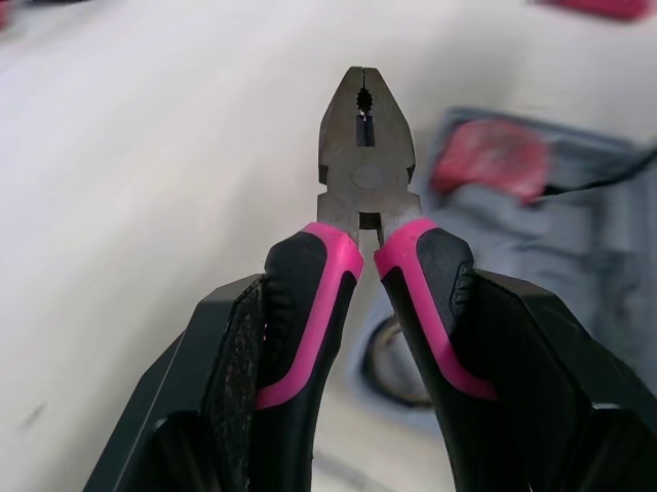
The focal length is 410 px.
[request] Please report the distance between the lens and point (268, 453). (in meters)
[reply] 0.066 m.
[request] Please report the distance between the lens and point (380, 405). (in meters)
[reply] 0.173 m.
[request] Please report the distance between the lens and point (491, 338). (in meters)
[reply] 0.073 m.
[request] Please report the distance between the lens and point (148, 375). (in meters)
[reply] 0.061 m.
